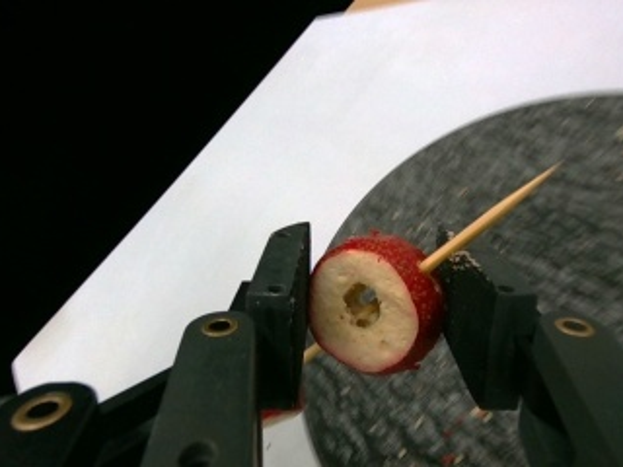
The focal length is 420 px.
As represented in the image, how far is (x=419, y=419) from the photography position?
0.163 m

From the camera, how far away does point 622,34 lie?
0.738 ft

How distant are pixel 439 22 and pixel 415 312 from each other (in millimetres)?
345

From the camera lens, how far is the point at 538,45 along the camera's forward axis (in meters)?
0.261

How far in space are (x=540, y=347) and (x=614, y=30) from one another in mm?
257

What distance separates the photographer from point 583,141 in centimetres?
18.2

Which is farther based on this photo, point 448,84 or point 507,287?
point 448,84

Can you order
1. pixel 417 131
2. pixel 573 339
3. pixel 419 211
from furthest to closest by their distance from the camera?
pixel 417 131, pixel 419 211, pixel 573 339

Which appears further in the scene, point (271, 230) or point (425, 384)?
point (271, 230)

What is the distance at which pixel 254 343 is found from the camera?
6.6cm

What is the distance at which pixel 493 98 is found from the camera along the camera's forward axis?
0.259 m

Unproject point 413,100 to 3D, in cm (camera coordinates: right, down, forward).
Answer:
(7.6, -9.9, 30.8)

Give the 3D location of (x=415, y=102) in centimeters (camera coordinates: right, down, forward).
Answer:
(7.7, -9.7, 30.6)

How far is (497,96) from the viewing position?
0.845ft

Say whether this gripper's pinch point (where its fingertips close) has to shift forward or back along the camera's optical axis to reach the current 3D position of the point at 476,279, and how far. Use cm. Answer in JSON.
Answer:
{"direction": "back", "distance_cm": 3.5}

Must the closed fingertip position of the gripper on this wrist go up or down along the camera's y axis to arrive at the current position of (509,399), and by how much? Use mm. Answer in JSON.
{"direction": "down", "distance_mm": 23}

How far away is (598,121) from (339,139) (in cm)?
19.2

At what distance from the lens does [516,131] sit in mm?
205

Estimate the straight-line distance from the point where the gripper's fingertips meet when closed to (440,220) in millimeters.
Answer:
113

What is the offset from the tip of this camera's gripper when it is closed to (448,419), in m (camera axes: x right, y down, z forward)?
(0.035, 0.065, 0.046)

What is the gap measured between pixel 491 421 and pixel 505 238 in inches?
3.12

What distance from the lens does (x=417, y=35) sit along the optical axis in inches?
14.18

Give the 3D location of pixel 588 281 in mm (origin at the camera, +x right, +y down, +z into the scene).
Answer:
(107, 18, 155)

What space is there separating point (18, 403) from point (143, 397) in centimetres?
1.5

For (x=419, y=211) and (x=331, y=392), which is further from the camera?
(x=419, y=211)

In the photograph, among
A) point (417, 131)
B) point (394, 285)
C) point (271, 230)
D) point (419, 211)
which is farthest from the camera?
point (271, 230)

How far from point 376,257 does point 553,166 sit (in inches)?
5.75
